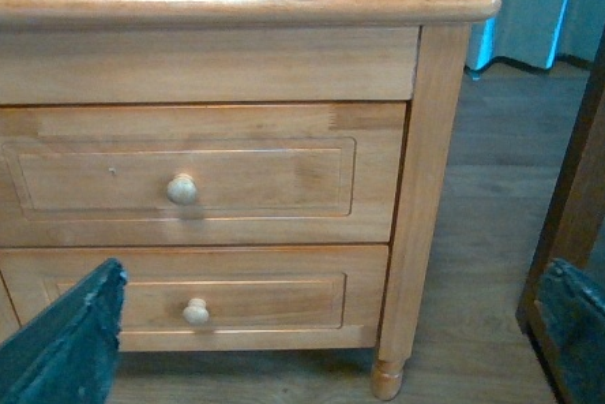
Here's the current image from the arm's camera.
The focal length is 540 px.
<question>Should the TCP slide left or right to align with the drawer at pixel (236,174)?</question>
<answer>Left, judging by the image.</answer>
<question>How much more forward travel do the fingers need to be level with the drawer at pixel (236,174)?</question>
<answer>Around 319 millimetres forward.</answer>
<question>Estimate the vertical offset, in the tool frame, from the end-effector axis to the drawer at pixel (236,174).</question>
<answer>It's 183 millimetres down in the gripper's frame.</answer>
